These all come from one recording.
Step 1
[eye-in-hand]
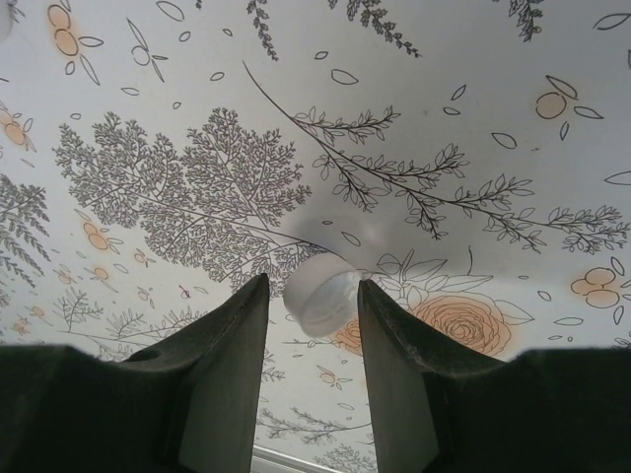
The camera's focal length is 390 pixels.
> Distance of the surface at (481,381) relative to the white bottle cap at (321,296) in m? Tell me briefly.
Roughly 0.108 meters in a straight line.
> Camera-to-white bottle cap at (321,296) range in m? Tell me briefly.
About 0.151 meters from the camera.
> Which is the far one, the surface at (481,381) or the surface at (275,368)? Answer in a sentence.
I'd go with the surface at (275,368).
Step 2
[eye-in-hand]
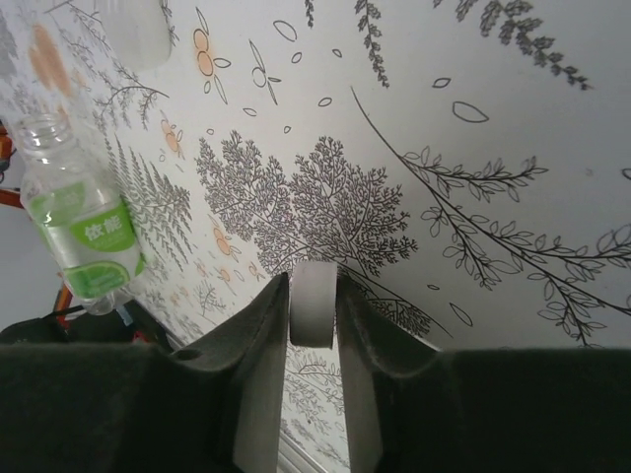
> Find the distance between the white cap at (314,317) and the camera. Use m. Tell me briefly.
Close to 0.134 meters.
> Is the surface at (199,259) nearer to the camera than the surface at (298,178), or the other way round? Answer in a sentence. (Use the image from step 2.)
It looks like the surface at (298,178) is nearer.
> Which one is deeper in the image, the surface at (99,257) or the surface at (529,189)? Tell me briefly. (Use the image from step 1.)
the surface at (99,257)
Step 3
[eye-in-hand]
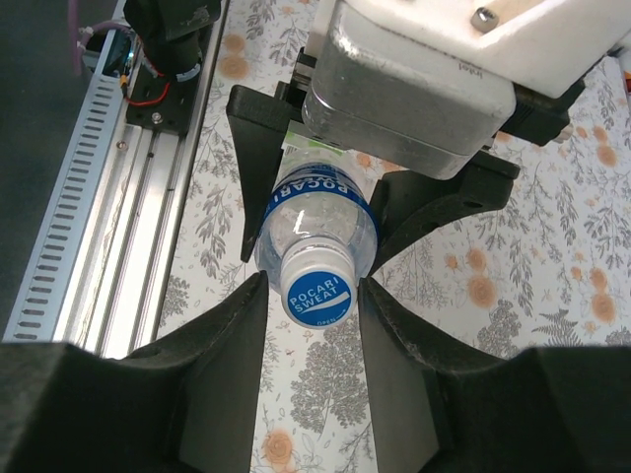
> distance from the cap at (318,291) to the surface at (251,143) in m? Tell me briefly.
Roughly 0.063 meters in a straight line.
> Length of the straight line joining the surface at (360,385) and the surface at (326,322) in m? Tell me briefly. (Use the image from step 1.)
~0.061 meters
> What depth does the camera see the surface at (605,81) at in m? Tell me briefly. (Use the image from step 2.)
0.068 meters or so.
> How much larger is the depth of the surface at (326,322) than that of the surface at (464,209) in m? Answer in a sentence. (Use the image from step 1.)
The surface at (326,322) sits 0.029 meters further back.
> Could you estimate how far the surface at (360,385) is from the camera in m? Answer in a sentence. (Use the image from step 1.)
It's roughly 0.200 meters from the lens.
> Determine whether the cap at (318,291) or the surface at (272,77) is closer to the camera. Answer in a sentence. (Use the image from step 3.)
The cap at (318,291) is in front.
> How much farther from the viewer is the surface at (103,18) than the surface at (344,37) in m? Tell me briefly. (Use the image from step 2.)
About 0.087 meters further away.
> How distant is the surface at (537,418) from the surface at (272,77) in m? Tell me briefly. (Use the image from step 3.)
Roughly 0.546 meters in a straight line.
